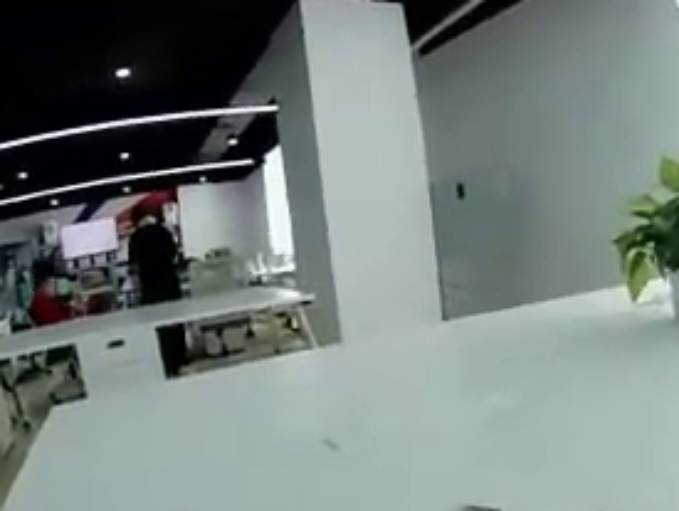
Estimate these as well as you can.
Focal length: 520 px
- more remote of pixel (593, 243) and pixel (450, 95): pixel (450, 95)
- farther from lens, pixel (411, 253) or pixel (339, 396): pixel (411, 253)
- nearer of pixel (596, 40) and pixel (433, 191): pixel (596, 40)
